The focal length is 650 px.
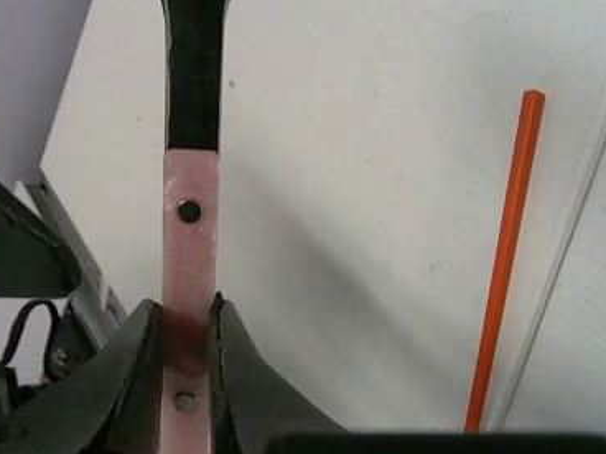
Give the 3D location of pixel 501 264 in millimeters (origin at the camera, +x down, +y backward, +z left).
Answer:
(16, -287, -83)

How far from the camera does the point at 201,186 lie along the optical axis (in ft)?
0.437

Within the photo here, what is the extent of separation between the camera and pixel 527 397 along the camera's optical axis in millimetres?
279

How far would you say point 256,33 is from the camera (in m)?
0.422

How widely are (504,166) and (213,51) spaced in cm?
19.7

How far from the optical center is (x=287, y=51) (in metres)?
0.398

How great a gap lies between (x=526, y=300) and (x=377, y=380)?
0.290 ft

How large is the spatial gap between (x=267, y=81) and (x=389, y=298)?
0.537ft

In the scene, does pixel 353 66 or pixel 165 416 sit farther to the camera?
pixel 353 66

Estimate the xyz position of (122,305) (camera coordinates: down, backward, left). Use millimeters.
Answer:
(65, -525, 151)

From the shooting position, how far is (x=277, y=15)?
40.7 centimetres

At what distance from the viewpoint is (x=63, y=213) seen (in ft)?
2.040

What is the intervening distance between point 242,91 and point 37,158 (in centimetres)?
37.2

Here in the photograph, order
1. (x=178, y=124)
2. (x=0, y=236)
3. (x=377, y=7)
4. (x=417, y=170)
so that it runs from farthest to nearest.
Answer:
(x=377, y=7)
(x=417, y=170)
(x=0, y=236)
(x=178, y=124)

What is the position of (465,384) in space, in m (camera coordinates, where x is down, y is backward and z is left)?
(0.071, -0.299, -0.072)

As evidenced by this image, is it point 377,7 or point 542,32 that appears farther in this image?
point 377,7

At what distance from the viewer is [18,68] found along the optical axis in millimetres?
628

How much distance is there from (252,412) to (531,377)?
224 mm

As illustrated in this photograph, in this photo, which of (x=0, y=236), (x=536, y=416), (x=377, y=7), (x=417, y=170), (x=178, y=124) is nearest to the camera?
(x=178, y=124)

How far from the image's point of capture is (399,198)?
0.332 metres

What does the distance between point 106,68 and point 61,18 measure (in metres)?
0.108

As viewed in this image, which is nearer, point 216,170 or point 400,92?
point 216,170

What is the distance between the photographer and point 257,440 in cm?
7.1
